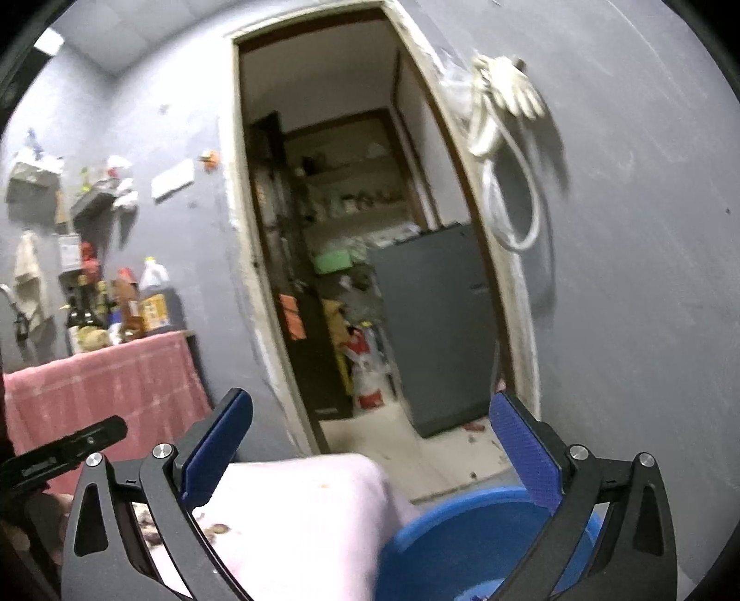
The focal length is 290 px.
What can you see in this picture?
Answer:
I can see my two gripper fingers in front of a pink-covered surface and a round blue tub, with grey walls and an open doorway leading to a cluttered storage area behind them.
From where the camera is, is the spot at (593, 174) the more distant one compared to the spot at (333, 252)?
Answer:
no
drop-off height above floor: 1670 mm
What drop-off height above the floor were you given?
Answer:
The drop-off height I was given is 1670 mm above the floor.
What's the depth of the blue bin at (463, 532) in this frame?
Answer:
approximately 11.1 inches
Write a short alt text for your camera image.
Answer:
A gripper's view of a grey-walled room with an open doorway and a blue tub.
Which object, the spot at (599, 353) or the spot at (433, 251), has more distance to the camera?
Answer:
the spot at (433, 251)
